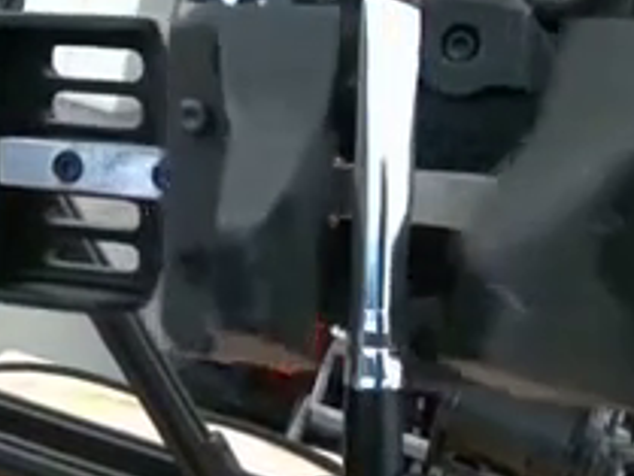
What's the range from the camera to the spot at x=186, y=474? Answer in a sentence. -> From the viewpoint of this photo, the spot at x=186, y=474 is 21.3 inches away.
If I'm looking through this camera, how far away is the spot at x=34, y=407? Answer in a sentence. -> From where the picture was taken, the spot at x=34, y=407 is about 24.0 inches away.
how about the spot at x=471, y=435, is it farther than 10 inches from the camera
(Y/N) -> Y
